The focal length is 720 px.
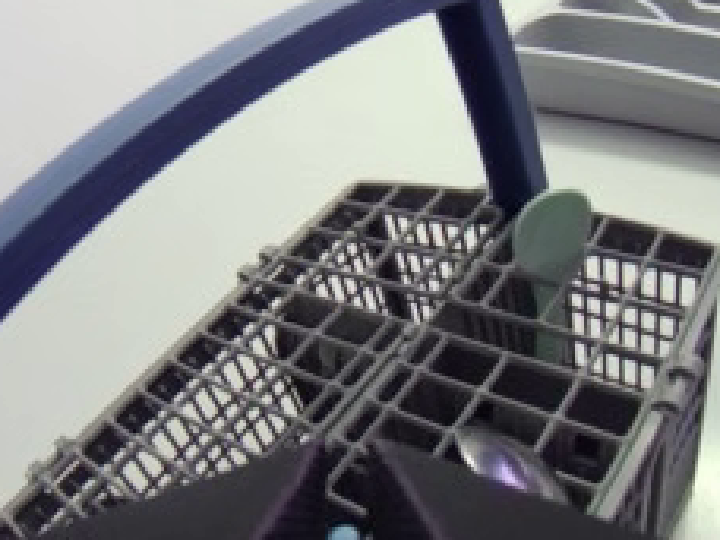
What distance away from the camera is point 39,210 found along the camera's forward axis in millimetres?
105

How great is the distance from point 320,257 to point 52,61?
1.461 feet

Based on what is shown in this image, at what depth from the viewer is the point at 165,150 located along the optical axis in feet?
0.39

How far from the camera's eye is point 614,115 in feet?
1.62

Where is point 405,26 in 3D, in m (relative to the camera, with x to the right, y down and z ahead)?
(0.053, -0.276, 0.781)

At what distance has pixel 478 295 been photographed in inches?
8.51

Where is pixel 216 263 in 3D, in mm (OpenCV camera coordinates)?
(-100, -4, 492)

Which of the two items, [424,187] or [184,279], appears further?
[184,279]

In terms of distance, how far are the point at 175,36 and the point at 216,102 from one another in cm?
60.0

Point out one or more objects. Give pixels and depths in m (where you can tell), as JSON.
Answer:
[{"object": "shiny metal spoon", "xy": [506, 468]}, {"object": "pale green round-ended utensil", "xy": [544, 235], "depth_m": 0.200}]

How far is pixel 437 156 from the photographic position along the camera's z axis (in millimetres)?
528

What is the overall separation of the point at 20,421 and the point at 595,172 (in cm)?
40.9

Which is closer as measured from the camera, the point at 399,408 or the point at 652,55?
the point at 399,408

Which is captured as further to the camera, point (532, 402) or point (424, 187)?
point (424, 187)

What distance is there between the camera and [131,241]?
555 millimetres

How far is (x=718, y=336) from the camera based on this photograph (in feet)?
1.05

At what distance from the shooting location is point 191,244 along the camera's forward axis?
0.52 m

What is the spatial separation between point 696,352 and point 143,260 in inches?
17.05
